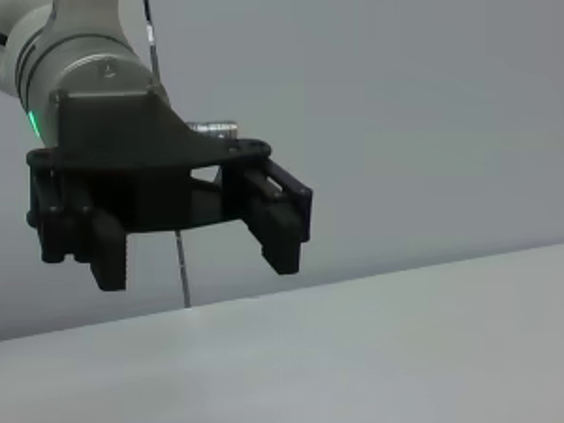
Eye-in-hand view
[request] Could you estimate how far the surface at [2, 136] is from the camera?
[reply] 84.9 centimetres.
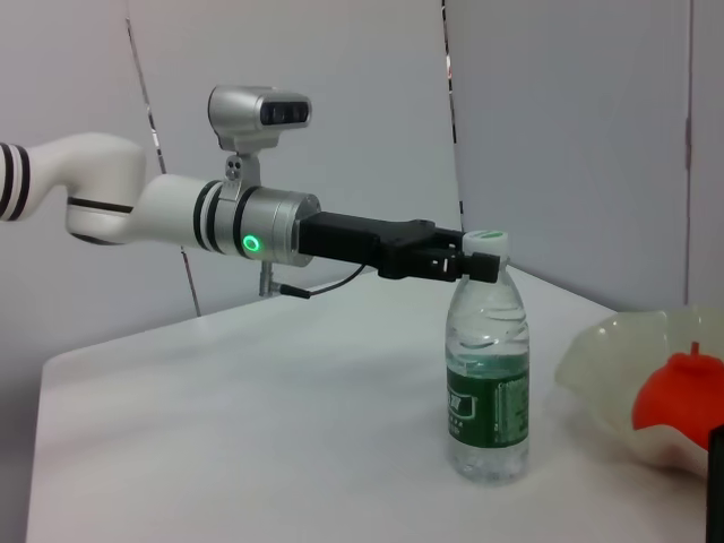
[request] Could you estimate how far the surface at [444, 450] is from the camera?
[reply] 55.2 centimetres.
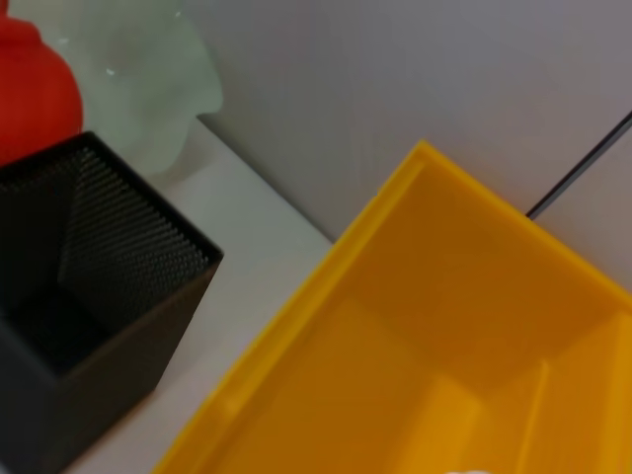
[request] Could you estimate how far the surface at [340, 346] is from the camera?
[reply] 35.5 centimetres.
